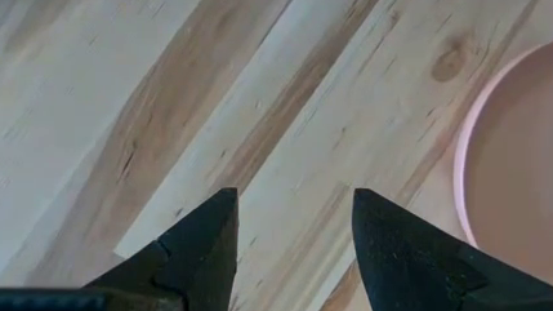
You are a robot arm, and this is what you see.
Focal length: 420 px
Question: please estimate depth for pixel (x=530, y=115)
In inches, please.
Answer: 11.7 in

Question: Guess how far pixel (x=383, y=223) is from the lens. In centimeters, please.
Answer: 8.6 cm

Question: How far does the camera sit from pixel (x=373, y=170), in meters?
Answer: 0.278 m

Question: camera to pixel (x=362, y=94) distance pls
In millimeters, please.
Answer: 271 mm

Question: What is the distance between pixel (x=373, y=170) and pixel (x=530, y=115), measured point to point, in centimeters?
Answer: 12.4 cm

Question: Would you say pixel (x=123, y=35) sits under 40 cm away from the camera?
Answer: Yes

